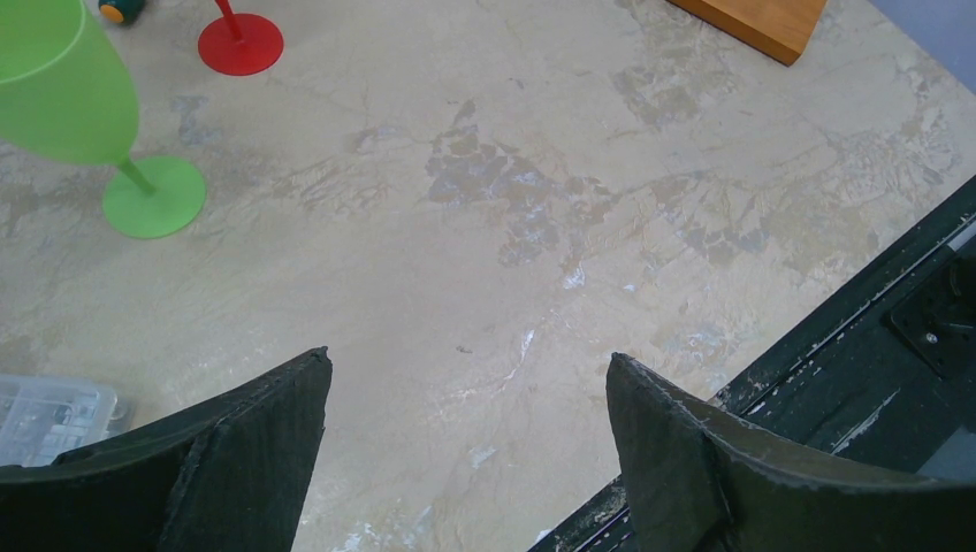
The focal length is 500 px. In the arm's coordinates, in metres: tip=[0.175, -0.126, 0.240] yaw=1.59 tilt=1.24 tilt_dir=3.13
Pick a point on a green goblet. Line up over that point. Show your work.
Green goblet: at (69, 102)
Going straight down, the gripper lands at: (446, 435)
Offset right in the image ≈ -0.208 m
Offset up in the image ≈ 0.148 m
Image right, in the arm's axes = (cos(yaw), sin(yaw)) = (cos(1.59), sin(1.59)) = (-0.019, 1.000)
Image up, in the arm's axes = (-sin(yaw), cos(yaw)) = (-1.000, -0.019)
Move = offset right * image right + offset up * image up = -0.208 * (-0.019, 1.000) + 0.148 * (-1.000, -0.019) = (-0.144, -0.211) m
New position = tip + move = (0.175, -0.126) + (-0.144, -0.211) = (0.031, -0.337) m
Distance to move = sqrt((-0.144)^2 + (-0.211)^2) = 0.255 m
Lined up before the move (within 0.02 m)? 0.255 >= 0.02, so no
